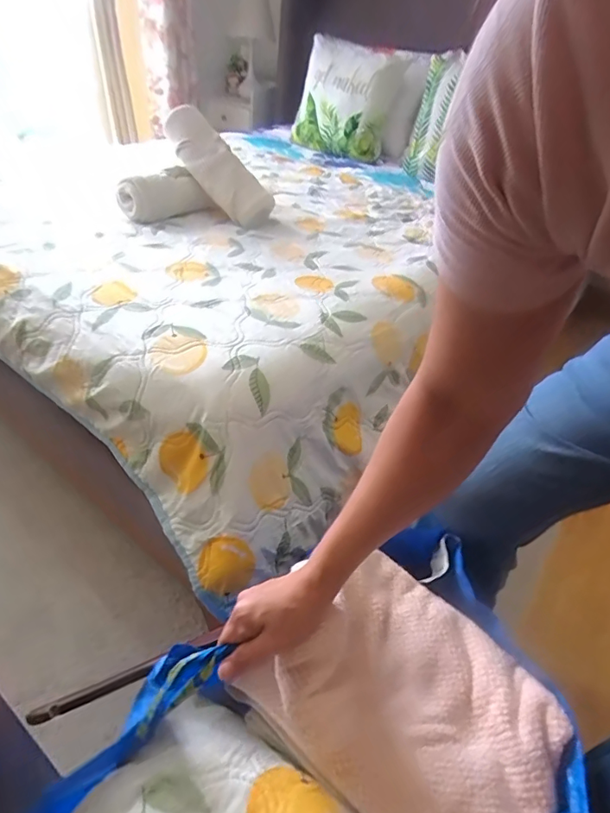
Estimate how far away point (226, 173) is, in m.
1.135
